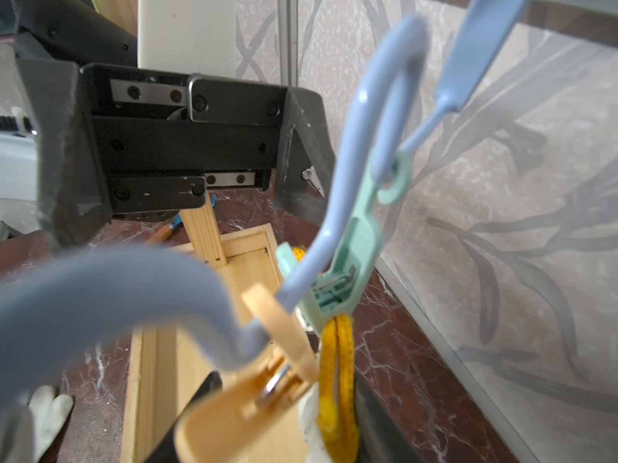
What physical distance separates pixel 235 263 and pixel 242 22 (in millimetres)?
460

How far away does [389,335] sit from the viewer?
0.418 metres

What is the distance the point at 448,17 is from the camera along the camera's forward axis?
290mm

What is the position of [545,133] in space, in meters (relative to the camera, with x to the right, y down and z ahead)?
(0.205, -0.080, 0.253)

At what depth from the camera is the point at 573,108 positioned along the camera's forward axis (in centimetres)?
23.2

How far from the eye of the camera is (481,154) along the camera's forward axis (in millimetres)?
306

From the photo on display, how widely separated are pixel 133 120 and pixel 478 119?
1.059 ft

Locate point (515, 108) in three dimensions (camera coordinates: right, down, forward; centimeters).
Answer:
(19.0, -10.7, 26.6)

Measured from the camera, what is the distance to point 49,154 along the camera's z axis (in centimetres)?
7.0

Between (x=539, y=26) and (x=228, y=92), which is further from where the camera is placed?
(x=539, y=26)

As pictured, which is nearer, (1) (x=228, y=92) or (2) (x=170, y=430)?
(2) (x=170, y=430)

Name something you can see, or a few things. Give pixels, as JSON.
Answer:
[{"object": "light-blue hanger", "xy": [382, 101]}, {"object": "beige clip", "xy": [252, 404]}, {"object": "green clip", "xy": [353, 247]}]

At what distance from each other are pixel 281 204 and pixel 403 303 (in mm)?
374

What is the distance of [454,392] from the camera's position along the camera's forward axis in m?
0.375

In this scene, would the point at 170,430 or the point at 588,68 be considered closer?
the point at 170,430

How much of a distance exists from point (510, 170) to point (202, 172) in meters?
0.299

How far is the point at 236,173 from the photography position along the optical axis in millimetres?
169

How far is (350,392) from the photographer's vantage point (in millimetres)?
82
